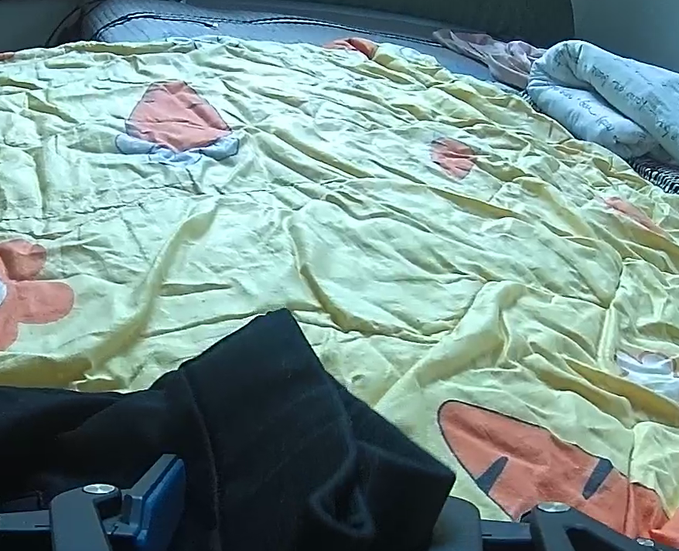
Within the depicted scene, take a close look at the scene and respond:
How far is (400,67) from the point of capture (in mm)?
792

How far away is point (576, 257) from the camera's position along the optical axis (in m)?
0.411

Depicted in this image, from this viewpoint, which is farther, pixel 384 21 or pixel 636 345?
pixel 384 21

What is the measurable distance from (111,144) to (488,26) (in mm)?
1649

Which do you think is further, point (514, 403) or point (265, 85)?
point (265, 85)

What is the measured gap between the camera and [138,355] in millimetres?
249

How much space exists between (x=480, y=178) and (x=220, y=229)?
265mm

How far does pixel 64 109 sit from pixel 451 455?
441 millimetres

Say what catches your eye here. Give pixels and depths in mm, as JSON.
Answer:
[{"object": "folded white blanket", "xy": [640, 102], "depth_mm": 837}, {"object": "yellow quilt", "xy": [284, 202], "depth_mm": 395}]

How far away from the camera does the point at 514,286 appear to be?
1.175 feet

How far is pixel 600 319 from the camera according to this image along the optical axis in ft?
1.165

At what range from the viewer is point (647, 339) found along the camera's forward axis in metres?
0.349

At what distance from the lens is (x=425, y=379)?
0.882 feet

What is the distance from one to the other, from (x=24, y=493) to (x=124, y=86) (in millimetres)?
488

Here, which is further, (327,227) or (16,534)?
(327,227)

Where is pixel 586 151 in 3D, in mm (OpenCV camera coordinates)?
(333, -172, 717)

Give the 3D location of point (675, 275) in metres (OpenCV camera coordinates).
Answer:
(0.287, -0.007, 0.433)

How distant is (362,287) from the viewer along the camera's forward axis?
1.081ft
